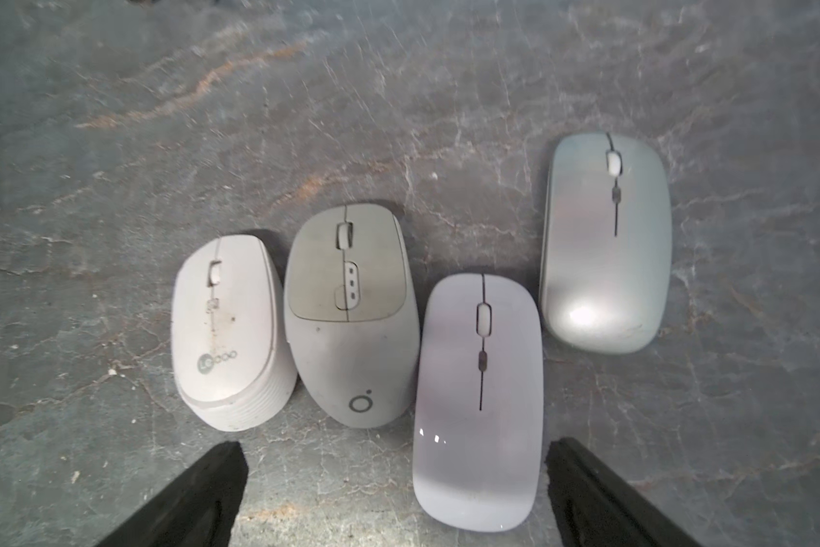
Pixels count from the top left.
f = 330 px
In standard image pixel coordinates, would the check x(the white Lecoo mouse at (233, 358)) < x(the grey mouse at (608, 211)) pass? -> yes
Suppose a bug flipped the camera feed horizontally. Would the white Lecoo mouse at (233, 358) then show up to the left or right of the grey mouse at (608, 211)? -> right
